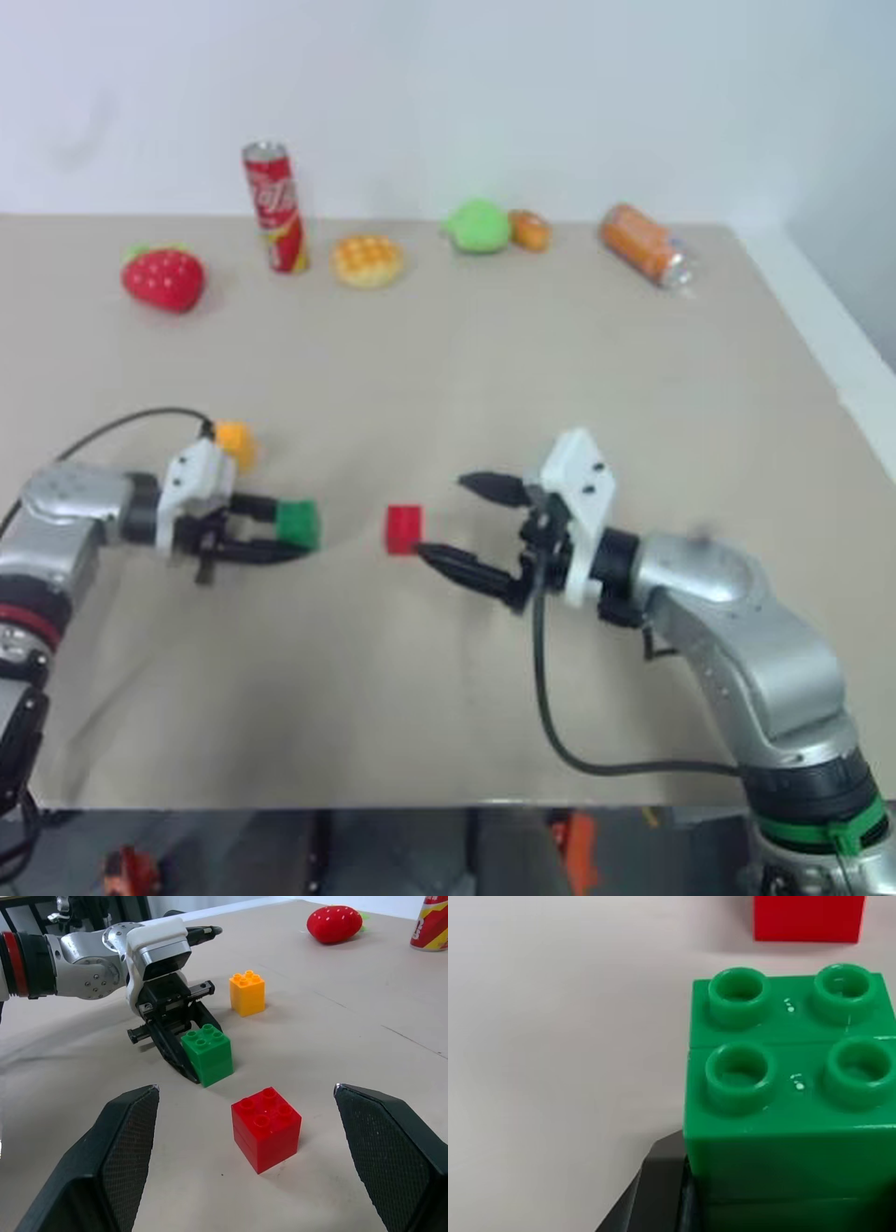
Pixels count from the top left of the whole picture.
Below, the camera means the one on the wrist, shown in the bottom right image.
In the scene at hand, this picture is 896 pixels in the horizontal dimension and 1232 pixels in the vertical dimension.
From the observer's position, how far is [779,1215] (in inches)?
3.20

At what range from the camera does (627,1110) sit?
11.2cm

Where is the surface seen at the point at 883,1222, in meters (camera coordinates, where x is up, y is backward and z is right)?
(-0.028, -0.080, 0.037)

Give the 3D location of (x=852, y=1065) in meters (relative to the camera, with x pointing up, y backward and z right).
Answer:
(0.000, -0.073, 0.027)

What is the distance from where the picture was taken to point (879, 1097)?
0.066 meters

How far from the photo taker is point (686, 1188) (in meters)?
0.074

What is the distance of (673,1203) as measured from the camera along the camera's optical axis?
0.226ft

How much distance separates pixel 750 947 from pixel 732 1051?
3.58 inches

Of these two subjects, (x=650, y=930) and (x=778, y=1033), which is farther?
(x=650, y=930)

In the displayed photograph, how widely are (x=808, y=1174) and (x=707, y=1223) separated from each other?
0.024 m

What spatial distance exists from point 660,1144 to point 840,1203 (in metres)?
0.033

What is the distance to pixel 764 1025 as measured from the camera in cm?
8.3

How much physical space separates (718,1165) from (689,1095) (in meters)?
0.011

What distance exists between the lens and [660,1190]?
0.073 meters

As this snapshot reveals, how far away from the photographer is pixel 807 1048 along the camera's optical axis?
3.04 inches

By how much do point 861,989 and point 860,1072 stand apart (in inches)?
0.78

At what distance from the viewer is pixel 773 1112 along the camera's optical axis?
6.9 cm

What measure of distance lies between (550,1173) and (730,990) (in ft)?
0.172

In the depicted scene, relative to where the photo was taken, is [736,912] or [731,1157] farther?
[736,912]

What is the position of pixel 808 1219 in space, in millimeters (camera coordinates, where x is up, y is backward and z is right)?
(-27, -81, 23)

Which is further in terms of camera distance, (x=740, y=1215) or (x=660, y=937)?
(x=660, y=937)
